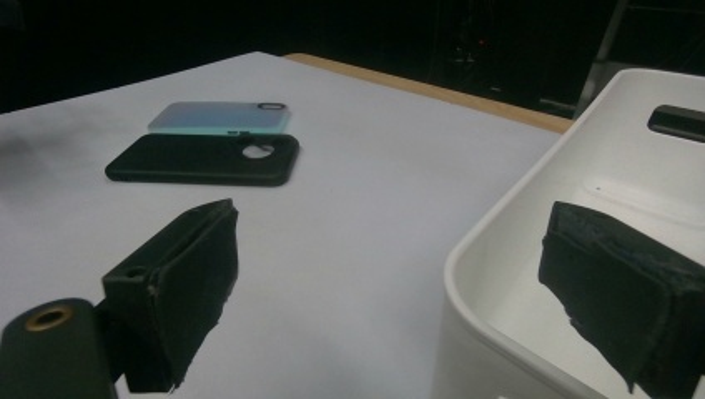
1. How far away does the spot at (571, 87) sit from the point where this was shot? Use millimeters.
Depth: 1576 mm.
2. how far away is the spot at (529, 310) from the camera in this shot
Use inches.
That's 8 in.
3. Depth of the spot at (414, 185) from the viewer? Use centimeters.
About 31 cm from the camera.
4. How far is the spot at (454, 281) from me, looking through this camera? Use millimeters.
About 106 mm from the camera.
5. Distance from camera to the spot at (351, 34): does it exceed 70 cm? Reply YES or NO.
YES.
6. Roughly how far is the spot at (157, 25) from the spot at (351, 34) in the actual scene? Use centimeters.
They're about 77 cm apart.
